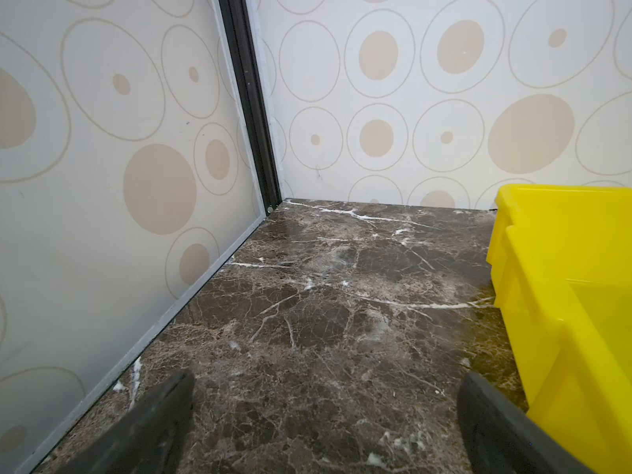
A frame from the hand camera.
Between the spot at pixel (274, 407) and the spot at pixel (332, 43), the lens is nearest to the spot at pixel (274, 407).
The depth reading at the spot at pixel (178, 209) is 367 millimetres.
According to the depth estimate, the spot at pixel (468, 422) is 86 millimetres from the camera.
